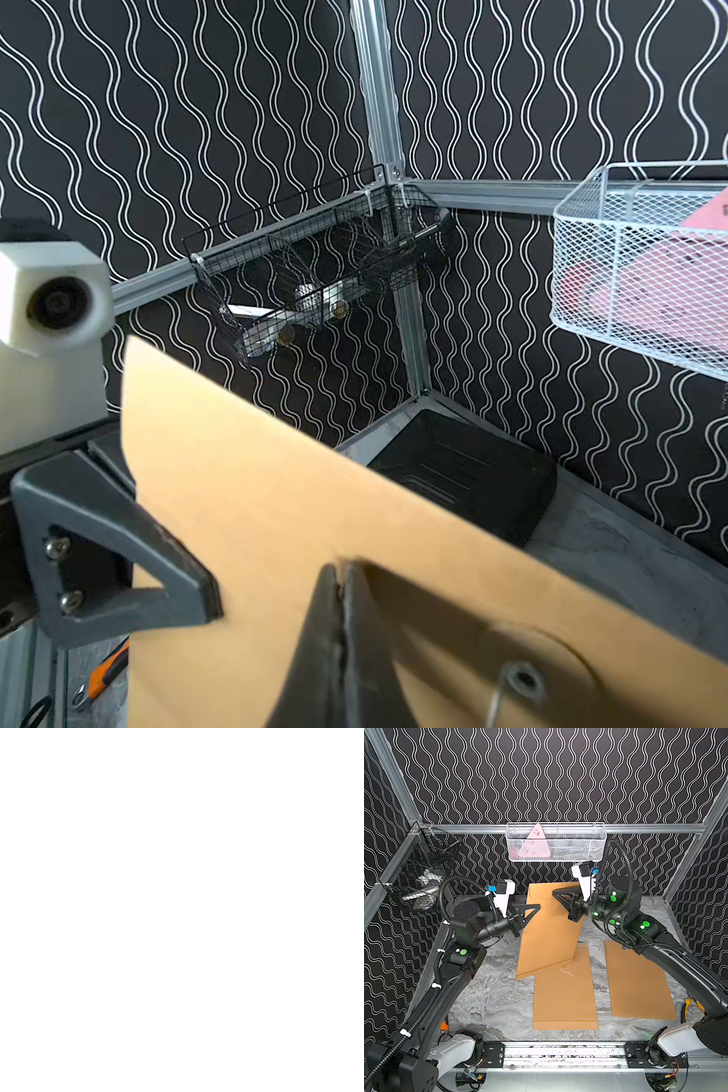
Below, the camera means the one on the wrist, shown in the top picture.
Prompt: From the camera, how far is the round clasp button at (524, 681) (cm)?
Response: 9 centimetres

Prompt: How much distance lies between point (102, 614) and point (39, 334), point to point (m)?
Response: 0.09 metres

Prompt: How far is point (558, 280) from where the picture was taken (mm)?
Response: 404 millimetres

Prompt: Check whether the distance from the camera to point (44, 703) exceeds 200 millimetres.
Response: Yes

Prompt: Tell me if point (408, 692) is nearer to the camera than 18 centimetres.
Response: Yes

